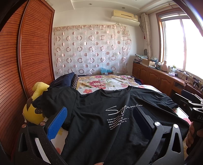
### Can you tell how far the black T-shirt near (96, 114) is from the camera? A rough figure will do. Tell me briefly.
Depth: 0.3 m.

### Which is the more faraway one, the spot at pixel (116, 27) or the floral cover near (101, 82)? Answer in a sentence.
The more distant is the spot at pixel (116, 27).

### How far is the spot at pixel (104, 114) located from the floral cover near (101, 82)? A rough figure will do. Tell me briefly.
Straight line: 1.0 m.

